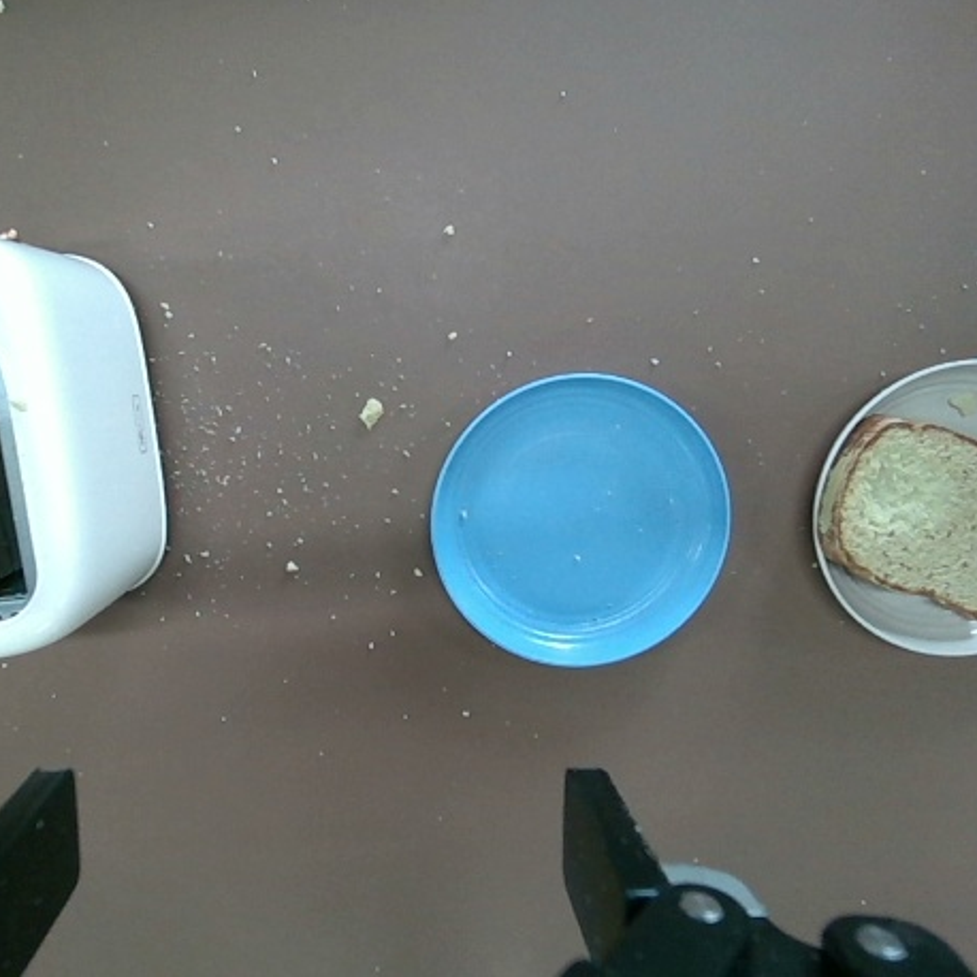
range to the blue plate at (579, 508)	56.2 cm
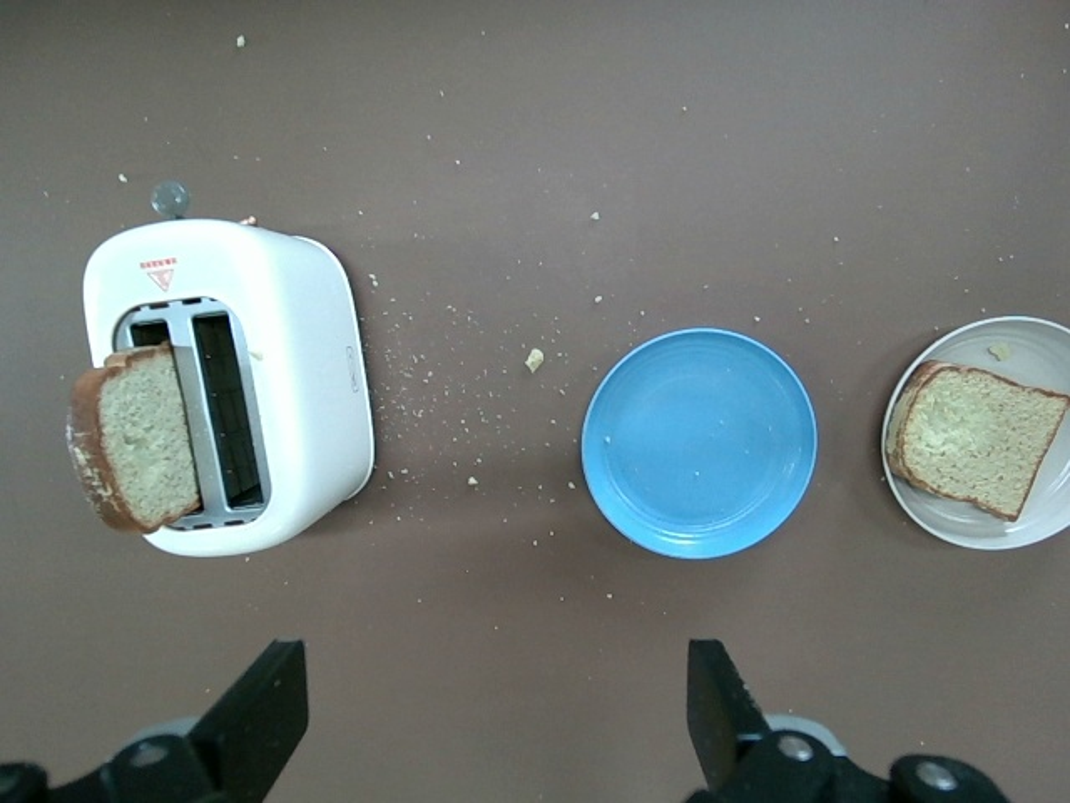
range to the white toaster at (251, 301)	40.4 cm
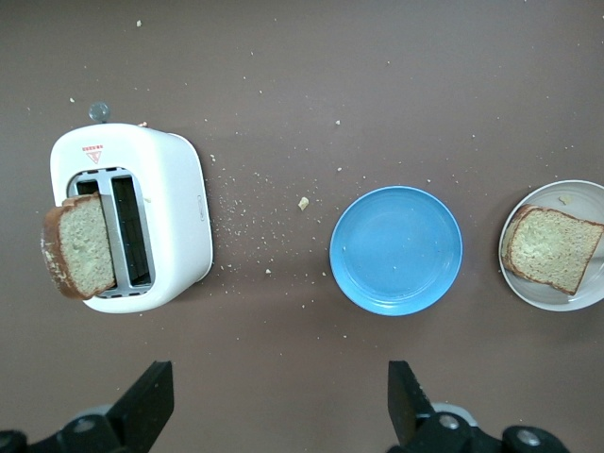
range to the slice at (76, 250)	37.1 cm
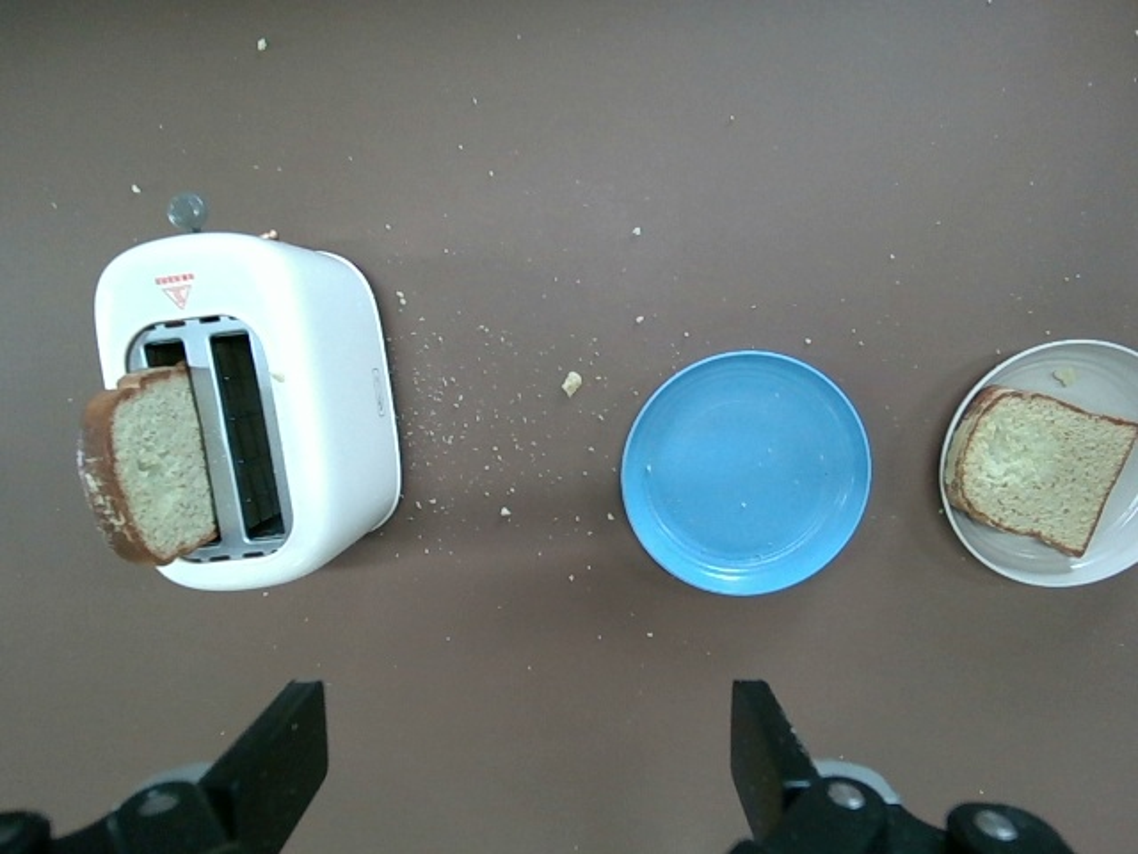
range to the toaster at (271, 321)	40.6 cm
